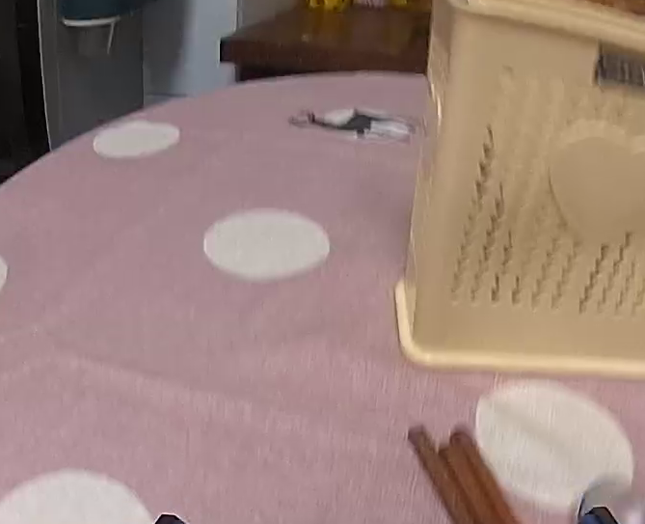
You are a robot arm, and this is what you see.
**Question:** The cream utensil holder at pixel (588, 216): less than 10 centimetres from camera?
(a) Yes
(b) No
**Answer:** b

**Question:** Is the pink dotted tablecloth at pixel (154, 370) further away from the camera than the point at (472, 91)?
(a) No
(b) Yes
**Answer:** b

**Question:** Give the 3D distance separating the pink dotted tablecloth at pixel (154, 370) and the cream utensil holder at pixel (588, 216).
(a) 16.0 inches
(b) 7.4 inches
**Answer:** b

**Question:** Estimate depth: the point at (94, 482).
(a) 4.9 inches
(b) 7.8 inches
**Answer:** b

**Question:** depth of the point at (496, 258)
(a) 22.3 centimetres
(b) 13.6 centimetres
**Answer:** a

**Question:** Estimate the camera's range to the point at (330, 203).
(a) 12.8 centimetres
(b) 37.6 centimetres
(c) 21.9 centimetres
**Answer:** b

